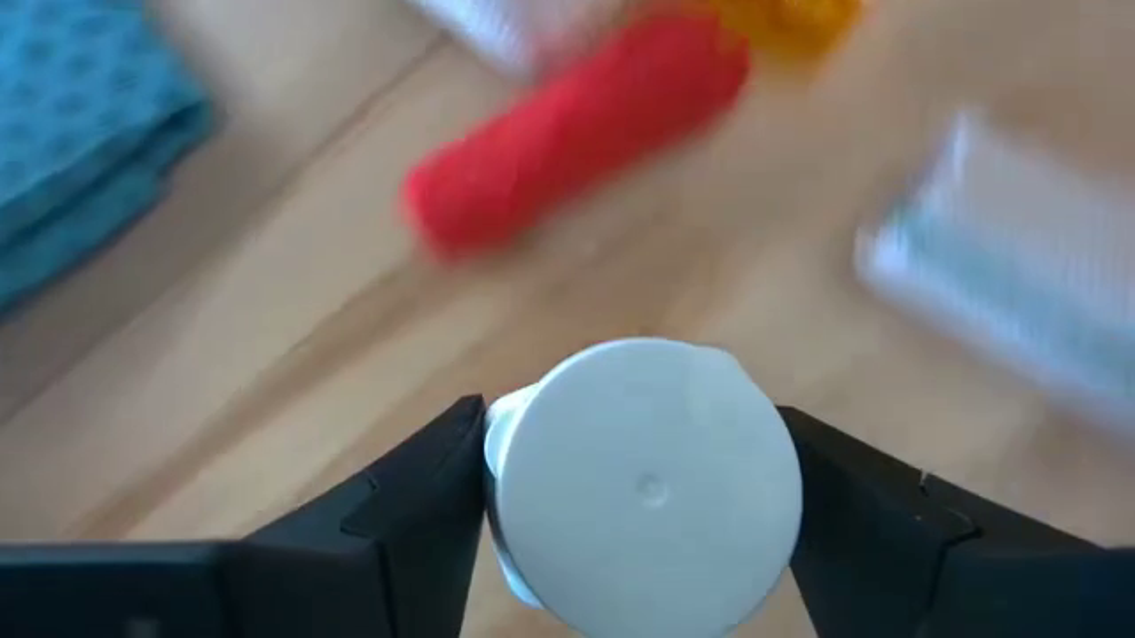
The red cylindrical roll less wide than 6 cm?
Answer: Yep.
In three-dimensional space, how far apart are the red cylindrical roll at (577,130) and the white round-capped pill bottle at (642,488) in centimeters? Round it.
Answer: 13 cm.
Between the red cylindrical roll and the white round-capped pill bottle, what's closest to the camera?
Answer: The white round-capped pill bottle.
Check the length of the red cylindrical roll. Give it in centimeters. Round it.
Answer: 12 cm.
